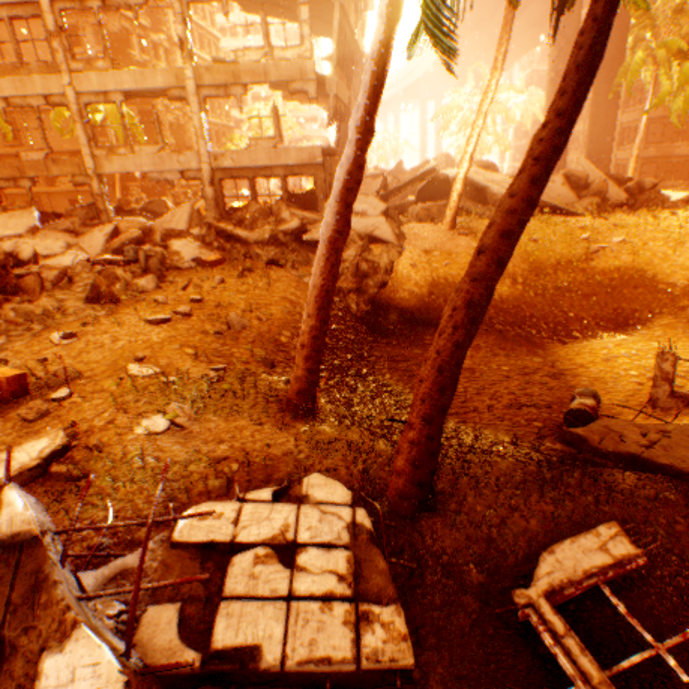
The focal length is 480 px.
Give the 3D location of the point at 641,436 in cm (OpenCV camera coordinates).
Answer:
(473, 146, 711)

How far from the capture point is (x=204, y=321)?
1088cm

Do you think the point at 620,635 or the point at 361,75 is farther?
the point at 361,75

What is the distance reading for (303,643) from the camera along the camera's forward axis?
346 centimetres

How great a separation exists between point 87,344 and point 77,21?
44097 mm

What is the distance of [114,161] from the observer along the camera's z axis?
74.4 ft

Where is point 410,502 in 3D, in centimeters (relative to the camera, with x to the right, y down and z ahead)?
(75, 178, 517)

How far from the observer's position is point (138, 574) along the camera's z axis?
3.32m

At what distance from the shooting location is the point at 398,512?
17.2 ft

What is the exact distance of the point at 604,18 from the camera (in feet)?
16.2

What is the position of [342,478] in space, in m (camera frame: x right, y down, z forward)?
(-0.01, 1.67, 5.80)

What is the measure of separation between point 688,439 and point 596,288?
10133 mm

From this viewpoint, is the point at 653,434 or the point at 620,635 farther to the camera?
the point at 653,434

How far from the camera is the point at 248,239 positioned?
1625 cm

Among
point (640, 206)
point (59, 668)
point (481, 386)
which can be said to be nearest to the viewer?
point (59, 668)

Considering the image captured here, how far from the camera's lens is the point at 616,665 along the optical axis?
3.56 metres

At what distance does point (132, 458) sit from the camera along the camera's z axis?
19.8 feet

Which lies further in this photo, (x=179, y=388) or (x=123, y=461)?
(x=179, y=388)

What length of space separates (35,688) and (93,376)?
6.14m

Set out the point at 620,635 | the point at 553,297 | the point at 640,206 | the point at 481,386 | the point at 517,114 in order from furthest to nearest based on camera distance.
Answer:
the point at 517,114, the point at 640,206, the point at 553,297, the point at 481,386, the point at 620,635

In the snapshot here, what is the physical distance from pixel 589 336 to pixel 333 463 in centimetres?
1202

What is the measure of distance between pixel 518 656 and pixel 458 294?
11.5ft

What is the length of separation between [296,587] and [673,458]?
564 centimetres
